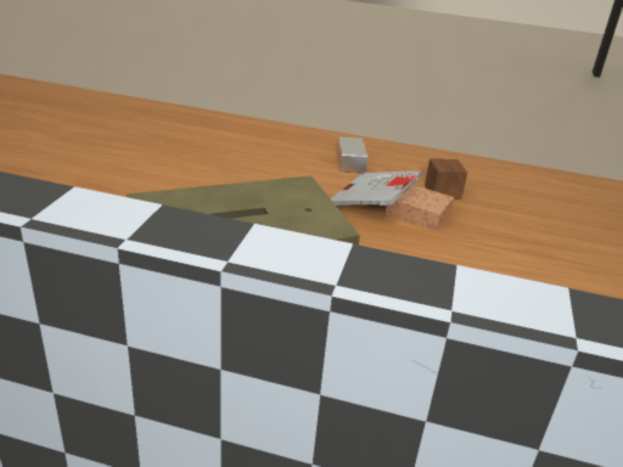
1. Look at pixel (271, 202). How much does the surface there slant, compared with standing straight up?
89°
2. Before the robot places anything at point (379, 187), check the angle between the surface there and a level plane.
19°
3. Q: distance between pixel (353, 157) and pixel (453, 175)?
12.3 centimeters
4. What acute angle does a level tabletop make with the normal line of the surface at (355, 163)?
0°
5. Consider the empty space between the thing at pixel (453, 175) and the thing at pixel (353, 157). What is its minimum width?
7.3 centimeters
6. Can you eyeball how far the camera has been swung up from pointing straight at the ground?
59°
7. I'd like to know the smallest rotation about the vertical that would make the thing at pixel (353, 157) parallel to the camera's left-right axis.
87°
